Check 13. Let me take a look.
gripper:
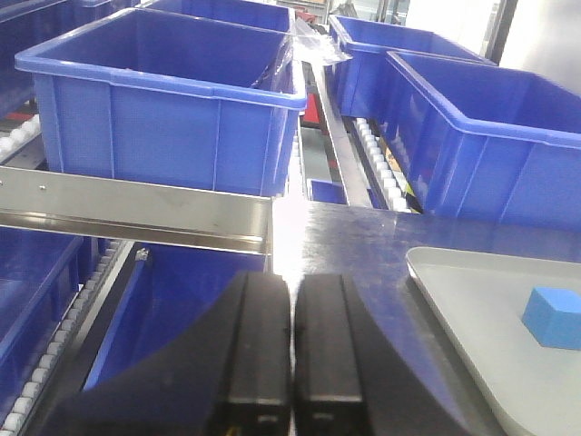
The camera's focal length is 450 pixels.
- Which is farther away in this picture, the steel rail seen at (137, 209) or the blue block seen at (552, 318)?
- The steel rail.
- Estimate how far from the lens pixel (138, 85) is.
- 53.2 cm.
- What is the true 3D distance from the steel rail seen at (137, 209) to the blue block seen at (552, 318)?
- 49.8 cm.
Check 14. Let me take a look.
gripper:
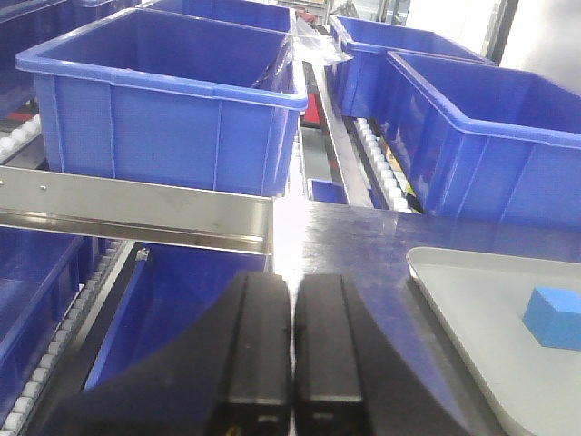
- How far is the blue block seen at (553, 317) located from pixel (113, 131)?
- 51.4 cm.
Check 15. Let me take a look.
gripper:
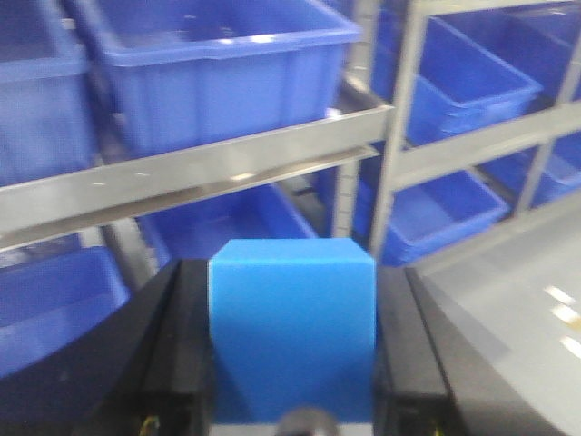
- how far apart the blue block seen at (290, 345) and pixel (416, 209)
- 153.6 cm.
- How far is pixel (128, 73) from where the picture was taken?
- 56.3 cm.
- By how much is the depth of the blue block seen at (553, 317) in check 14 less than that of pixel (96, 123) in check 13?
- 22.1 cm.
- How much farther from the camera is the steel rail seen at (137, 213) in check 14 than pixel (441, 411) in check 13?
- 55.8 cm.
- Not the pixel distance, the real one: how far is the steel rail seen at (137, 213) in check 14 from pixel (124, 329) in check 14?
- 40.4 cm.
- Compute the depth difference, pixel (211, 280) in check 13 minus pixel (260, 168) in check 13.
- 60.5 cm.
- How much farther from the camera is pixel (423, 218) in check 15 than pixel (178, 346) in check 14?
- 144.4 cm.
